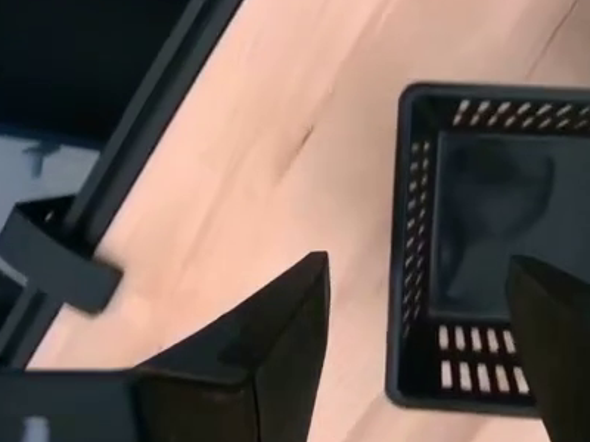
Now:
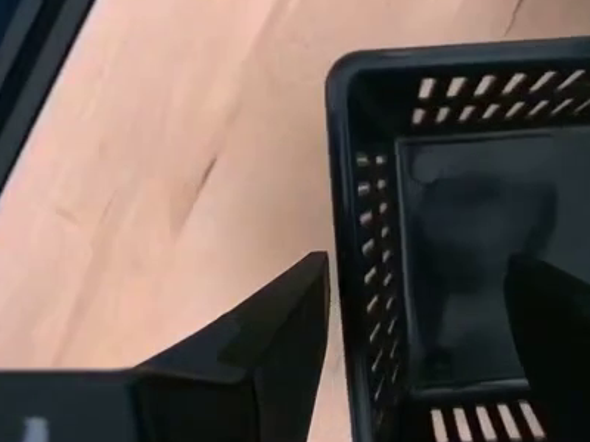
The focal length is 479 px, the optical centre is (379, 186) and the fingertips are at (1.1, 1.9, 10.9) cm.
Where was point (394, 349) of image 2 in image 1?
[419, 278]
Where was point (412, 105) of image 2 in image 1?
[454, 113]
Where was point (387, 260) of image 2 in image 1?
[422, 215]
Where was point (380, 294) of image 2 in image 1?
[415, 237]
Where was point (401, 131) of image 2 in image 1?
[444, 128]
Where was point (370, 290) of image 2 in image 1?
[410, 234]
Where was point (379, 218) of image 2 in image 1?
[421, 187]
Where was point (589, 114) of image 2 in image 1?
[585, 130]
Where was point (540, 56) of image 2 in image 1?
[547, 97]
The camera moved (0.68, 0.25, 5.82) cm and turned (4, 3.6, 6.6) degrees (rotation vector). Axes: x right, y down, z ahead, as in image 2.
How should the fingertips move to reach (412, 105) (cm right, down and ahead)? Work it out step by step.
In image 1: (454, 113)
Lens distortion: small
Corrected for the turn = (454, 113) rotated by (-4, -3.6, -6.6) degrees = (416, 141)
Shift in y = 141 − 105 = 36 px
Pixels from centre = 141 − 186 = -45 px
Depth = (focal length × move down − pixels from centre × move ahead) ÷ shift = (479 × 0.25 − (-45) × 5.82) ÷ 36 = (119.75 − (-261.9)) ÷ 36 = 381.65 ÷ 36 = 10.6 cm
Right of the camera = (x − centre x) × depth ÷ focal length = (412 − 379) × 10.6 ÷ 479 = 0.7 cm
Down from the camera = (y − centre y) × depth ÷ focal length = (105 − 186) × 10.6 ÷ 479 = -1.8 cm
From the fingertips = (right, down, depth) − fingertips = (0.7, -1.8, 10.6) − (1.1, 1.9, 10.9) = (-0.4, -3.7, -0.3) cm
Between the fingers? no
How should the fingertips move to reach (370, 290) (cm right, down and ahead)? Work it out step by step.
In image 1: (410, 234)
Lens distortion: small, but there's too little parallax to triangulate reliably
Depth ≈ 10.1 cm
Right of the camera = (x − centre x) × depth ÷ focal length = (370 − 379) × 10.1 ÷ 479 = -0.2 cm
Down from the camera = (y − centre y) × depth ÷ focal length = (290 − 186) × 10.1 ÷ 479 = 2.2 cm
From the fingertips = (right, down, depth) − fingertips = (-0.2, 2.2, 10.1) − (1.1, 1.9, 10.9) = (-1.3, 0.3, -0.8) cm
Between the fingers? yes
